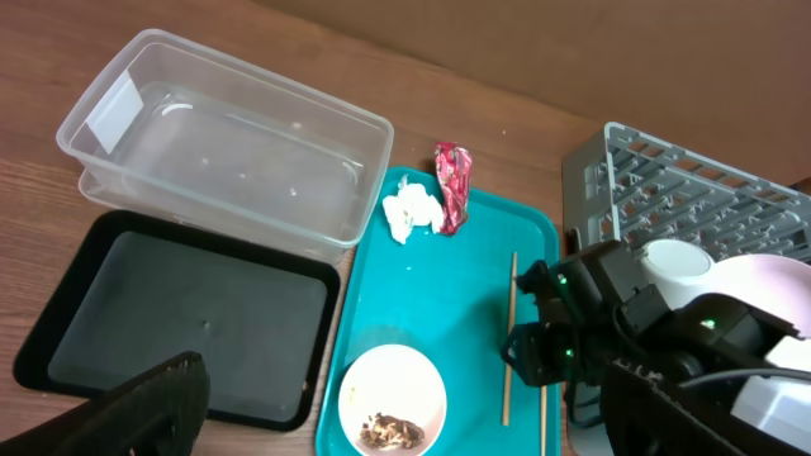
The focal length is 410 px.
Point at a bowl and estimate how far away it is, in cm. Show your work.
Location: (393, 385)
Endpoints: (338, 400), (446, 400)
Apparent size = 446 - 338 = 108 px
Real size ~ 12.2 cm
Distance = focal length * real size / apparent size = 410 * 12.2 / 108 = 46.3 cm
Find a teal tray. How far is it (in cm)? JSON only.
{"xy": [440, 317], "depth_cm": 54.8}
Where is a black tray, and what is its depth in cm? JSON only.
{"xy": [172, 289], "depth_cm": 46.0}
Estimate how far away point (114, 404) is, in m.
0.067
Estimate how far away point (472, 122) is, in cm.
70.8
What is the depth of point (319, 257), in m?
0.482
